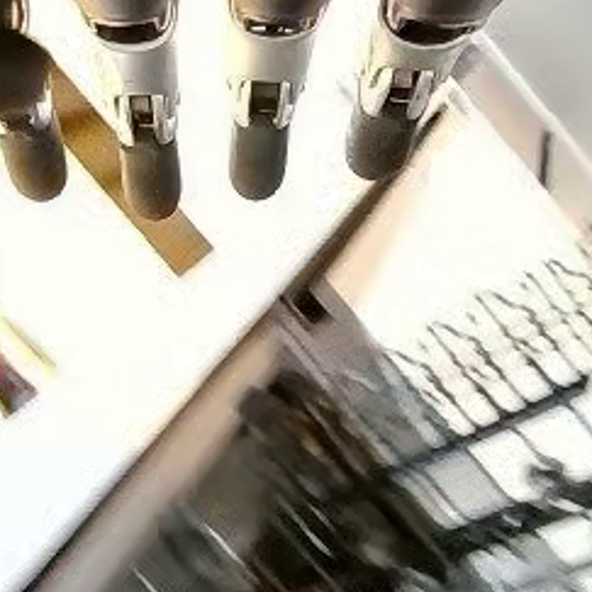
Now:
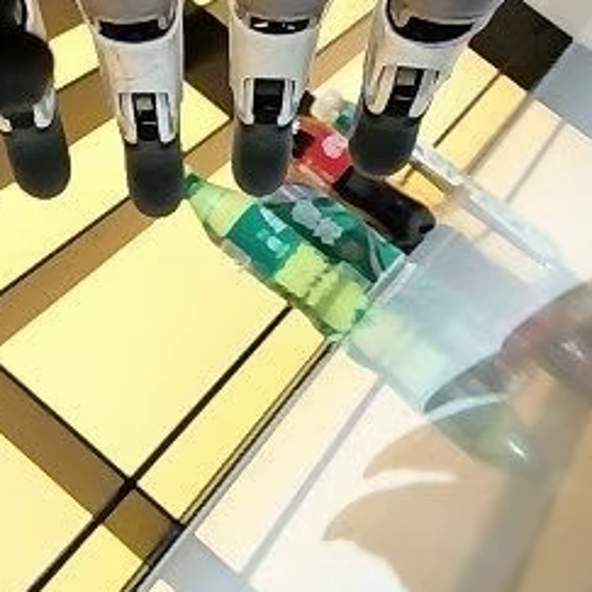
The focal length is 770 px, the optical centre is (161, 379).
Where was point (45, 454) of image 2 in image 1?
out of view
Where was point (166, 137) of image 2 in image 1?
on the gripper
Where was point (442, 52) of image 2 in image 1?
on the gripper
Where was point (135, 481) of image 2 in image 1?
out of view
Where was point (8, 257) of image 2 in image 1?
out of view
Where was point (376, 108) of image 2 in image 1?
on the gripper
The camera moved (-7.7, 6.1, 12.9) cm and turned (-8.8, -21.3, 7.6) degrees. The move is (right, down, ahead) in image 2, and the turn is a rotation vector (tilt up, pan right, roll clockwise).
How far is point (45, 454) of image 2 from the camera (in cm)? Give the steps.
In image 1: out of view, so can't triangulate
Estimated depth ≈ 59.6 cm
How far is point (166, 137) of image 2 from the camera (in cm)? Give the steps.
In image 1: it moves with the camera, so can't triangulate
Estimated depth ≈ 16.5 cm
